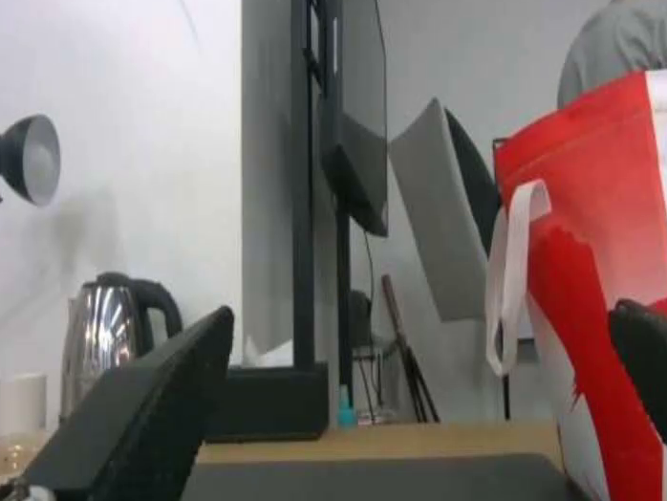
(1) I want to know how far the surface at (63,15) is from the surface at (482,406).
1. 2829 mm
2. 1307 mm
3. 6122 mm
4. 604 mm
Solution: 1
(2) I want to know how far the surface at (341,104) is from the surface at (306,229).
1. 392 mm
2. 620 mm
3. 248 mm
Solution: 3
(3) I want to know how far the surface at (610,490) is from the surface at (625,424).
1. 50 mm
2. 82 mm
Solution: 1
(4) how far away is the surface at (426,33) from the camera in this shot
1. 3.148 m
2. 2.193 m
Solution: 1
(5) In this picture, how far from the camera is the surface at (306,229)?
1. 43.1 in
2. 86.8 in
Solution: 1
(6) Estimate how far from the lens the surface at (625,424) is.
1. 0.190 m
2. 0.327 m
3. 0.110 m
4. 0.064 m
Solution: 2
